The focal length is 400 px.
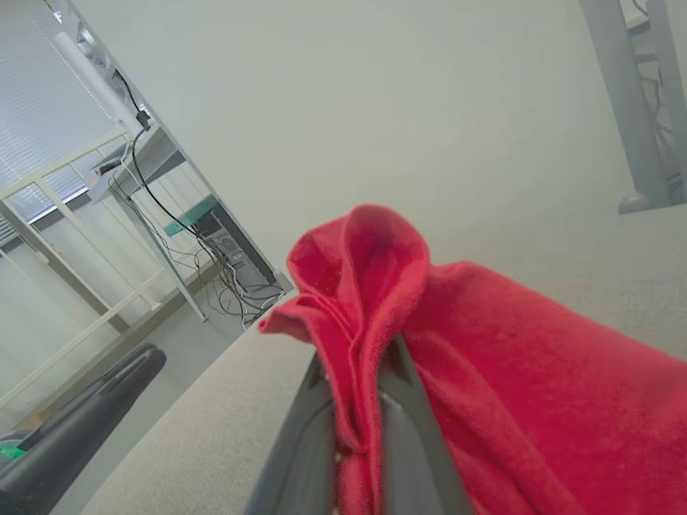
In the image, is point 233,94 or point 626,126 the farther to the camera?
point 233,94

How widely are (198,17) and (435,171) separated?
585 mm

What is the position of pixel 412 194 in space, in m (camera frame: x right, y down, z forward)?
(0.137, -0.126, 0.806)

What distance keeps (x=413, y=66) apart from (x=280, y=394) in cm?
54.1

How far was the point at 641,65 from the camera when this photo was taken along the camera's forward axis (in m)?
0.486

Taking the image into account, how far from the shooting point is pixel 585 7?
48.4 centimetres

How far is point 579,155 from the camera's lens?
0.579m

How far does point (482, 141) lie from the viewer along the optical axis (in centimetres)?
65.7

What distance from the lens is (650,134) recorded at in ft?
1.694

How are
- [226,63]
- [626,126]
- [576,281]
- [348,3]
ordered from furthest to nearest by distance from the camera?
1. [226,63]
2. [348,3]
3. [626,126]
4. [576,281]

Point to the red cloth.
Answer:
(528, 421)

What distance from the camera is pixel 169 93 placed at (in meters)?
1.032

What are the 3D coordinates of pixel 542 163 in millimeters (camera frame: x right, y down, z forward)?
(307, -144, 619)

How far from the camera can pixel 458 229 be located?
78.5 centimetres

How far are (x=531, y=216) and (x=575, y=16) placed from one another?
0.956ft

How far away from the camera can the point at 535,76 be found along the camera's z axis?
55.8cm

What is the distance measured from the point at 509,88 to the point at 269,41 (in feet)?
1.504

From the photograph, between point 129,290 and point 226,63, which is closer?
point 226,63
